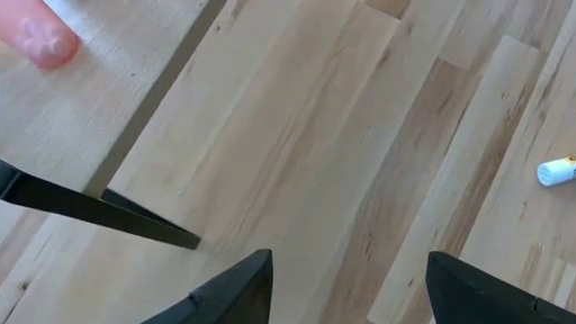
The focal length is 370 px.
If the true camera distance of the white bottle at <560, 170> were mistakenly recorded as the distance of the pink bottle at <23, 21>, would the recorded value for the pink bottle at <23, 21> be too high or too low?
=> Too high.
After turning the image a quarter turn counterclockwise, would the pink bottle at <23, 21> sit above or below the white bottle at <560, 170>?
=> Below.
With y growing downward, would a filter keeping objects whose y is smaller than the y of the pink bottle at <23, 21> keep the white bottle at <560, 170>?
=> No.
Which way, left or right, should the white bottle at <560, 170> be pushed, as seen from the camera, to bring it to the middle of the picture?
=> Left.
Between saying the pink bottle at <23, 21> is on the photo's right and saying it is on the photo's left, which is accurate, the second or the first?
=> The second.
